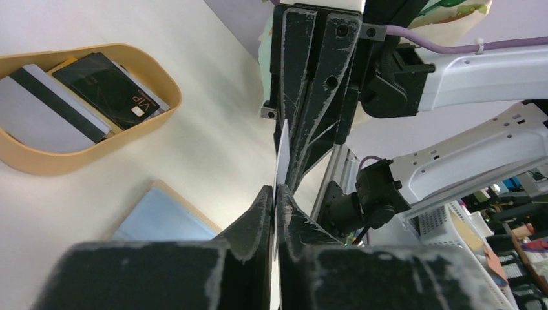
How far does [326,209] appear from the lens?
1.687 feet

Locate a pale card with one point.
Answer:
[282,145]

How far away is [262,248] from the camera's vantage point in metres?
0.070

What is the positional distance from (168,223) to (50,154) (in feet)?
0.391

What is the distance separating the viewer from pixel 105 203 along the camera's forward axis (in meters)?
0.263

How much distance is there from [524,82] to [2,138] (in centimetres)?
47.4

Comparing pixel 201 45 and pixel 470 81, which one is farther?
pixel 201 45

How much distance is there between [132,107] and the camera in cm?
29.9

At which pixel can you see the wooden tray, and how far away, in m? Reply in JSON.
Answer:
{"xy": [165, 110], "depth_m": 0.328}

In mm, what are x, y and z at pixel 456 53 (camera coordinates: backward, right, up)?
(-291, 187, 107)

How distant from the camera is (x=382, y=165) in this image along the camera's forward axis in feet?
1.480

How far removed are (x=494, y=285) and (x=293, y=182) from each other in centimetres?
80.7

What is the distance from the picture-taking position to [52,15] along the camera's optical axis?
1.078ft

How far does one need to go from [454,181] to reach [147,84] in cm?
44.3

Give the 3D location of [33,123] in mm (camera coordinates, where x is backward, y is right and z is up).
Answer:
(-237, -211, 28)

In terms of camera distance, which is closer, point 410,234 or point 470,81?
point 470,81

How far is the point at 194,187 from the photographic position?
1.134 ft

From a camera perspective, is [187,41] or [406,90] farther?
[187,41]

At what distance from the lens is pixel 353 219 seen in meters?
0.477
